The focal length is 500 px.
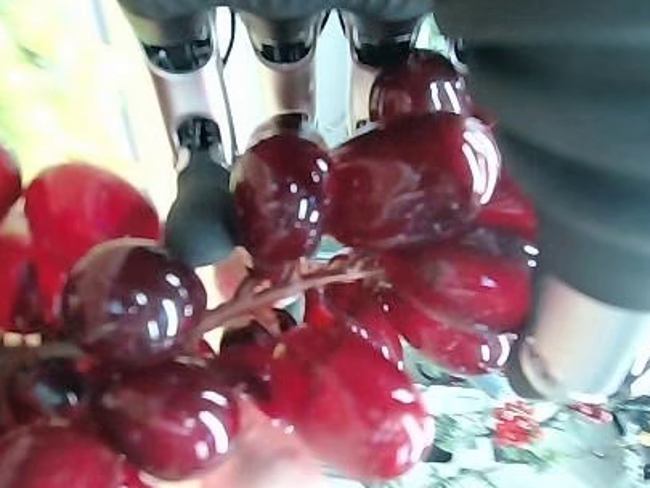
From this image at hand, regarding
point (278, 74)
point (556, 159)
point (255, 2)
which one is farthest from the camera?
point (278, 74)

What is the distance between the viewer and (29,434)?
0.280 feet

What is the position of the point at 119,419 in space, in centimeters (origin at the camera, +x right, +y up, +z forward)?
(-3.8, -3.3, 9.2)

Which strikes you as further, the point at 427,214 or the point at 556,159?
the point at 427,214

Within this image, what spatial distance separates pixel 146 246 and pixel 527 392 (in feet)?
0.271

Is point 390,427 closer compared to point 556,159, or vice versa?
point 556,159

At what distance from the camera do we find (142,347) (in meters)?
0.094

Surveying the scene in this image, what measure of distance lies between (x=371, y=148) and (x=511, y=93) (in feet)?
0.171

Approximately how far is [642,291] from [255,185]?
0.076 metres

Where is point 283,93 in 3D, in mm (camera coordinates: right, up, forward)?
(-11, 39, 142)

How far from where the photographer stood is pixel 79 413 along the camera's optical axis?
0.095 metres

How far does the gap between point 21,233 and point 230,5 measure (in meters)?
0.069

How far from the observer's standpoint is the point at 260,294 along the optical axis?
118 millimetres

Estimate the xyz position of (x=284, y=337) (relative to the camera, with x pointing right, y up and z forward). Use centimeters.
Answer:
(-0.9, -2.2, 11.6)

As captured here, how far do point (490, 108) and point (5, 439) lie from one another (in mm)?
93

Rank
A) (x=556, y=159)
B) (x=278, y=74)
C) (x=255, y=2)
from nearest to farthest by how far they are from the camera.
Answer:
1. (x=556, y=159)
2. (x=255, y=2)
3. (x=278, y=74)

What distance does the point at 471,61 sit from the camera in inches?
2.62

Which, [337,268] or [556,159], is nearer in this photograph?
[556,159]

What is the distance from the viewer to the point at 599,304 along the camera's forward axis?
75 millimetres

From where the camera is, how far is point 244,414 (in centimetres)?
10.8

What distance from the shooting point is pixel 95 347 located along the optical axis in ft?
0.302

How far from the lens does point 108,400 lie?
0.306 feet

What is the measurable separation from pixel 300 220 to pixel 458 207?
3.3cm
